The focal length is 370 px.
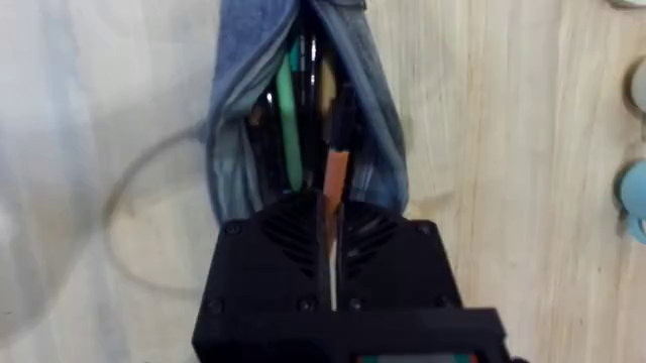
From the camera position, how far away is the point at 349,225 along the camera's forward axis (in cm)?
17.0

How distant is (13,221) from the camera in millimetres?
266

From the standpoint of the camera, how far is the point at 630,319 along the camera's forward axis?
0.36 m

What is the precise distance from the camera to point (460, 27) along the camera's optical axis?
28.8 centimetres

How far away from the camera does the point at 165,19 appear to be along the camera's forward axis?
25.7cm

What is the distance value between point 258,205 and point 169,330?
0.14 m

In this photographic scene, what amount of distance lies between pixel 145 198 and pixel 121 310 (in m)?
0.09

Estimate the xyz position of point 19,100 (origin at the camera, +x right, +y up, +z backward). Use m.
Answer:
(-0.211, 0.052, -0.253)

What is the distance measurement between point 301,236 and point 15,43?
24.4 centimetres

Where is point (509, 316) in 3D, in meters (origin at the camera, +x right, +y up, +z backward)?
(0.169, -0.130, -0.343)

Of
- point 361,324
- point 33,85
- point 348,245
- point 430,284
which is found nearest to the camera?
point 361,324

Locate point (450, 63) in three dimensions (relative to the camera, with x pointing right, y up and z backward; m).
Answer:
(0.097, 0.090, -0.292)

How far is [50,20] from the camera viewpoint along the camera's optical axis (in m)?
0.25

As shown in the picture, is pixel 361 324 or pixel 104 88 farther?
pixel 104 88

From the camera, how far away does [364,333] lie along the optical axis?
0.11 metres

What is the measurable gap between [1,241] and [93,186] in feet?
0.25

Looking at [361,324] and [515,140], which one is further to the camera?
[515,140]

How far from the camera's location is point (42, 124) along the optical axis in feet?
0.85

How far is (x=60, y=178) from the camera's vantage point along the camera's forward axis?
0.872ft

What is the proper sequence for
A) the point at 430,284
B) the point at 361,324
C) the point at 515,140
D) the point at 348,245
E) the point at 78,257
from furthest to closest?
the point at 515,140
the point at 78,257
the point at 348,245
the point at 430,284
the point at 361,324

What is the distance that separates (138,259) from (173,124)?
0.11 m

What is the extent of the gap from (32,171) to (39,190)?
0.01 metres
